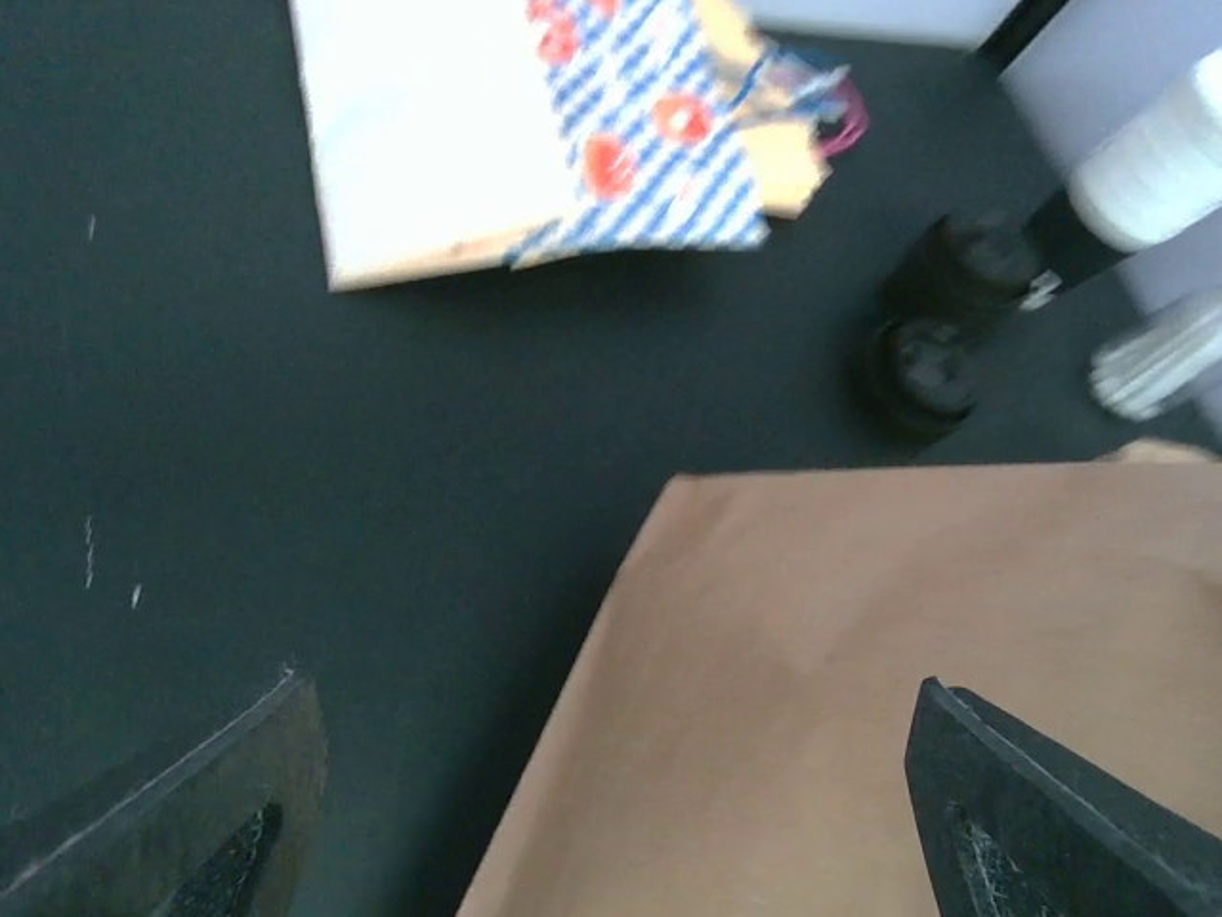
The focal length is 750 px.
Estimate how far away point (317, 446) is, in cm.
39.3
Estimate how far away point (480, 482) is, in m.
0.414
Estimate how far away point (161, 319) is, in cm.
39.1
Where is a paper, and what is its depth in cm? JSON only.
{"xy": [434, 128], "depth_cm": 44.6}
